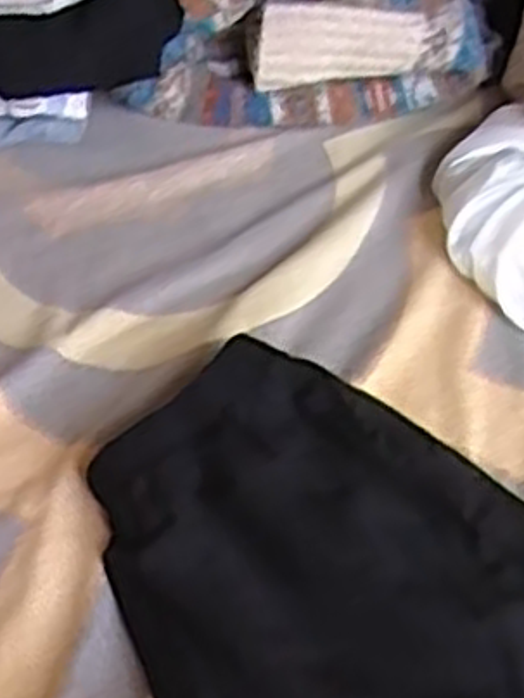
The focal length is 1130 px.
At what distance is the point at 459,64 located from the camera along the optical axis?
0.78 m

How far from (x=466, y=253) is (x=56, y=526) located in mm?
299

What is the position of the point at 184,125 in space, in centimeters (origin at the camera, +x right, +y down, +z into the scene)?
(-5.6, -16.2, 80.8)

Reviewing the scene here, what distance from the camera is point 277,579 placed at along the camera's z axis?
0.53 metres

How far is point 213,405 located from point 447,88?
35.5 centimetres

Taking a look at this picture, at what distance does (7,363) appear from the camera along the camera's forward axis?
0.64 metres

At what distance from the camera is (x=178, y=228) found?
726mm

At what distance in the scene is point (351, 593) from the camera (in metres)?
0.52

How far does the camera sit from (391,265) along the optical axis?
0.71 meters

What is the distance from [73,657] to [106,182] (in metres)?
0.35

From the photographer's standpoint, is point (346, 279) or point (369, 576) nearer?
point (369, 576)

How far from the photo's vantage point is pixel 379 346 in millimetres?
659

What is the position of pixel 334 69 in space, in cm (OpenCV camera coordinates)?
(5.0, -19.4, 78.5)

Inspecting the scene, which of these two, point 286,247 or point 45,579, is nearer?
point 45,579

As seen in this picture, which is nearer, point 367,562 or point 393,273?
point 367,562

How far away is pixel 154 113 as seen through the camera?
31.83 inches

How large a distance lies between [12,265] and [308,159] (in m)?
0.22

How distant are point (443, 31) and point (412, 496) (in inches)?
14.27

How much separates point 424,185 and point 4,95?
285 millimetres

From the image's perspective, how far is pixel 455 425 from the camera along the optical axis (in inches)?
24.70

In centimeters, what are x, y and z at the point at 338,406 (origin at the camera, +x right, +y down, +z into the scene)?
(3.9, 3.0, 59.0)
